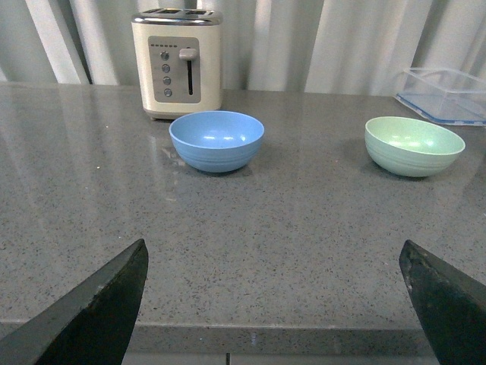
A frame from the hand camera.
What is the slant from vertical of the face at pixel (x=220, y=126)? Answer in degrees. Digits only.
26
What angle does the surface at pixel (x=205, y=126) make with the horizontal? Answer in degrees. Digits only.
67
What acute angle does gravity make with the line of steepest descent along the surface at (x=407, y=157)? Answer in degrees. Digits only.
16
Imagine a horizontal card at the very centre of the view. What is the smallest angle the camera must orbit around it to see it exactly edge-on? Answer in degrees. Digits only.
31
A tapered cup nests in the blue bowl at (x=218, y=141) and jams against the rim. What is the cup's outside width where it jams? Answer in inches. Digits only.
5.1
